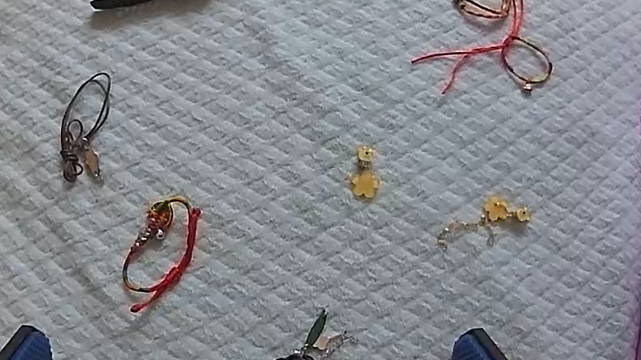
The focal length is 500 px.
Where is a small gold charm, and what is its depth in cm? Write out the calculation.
Pixel: (367, 181)
Edge pixels: (365, 145), (365, 197)
Size in the image = 197 - 145 = 52 px
True size: about 3.9 cm
Depth = focal length * true size / size in the image = 500 * 3.9 / 52 = 37.5 cm
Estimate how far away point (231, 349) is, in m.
0.336
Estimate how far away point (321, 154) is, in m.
0.373
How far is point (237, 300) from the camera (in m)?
0.346
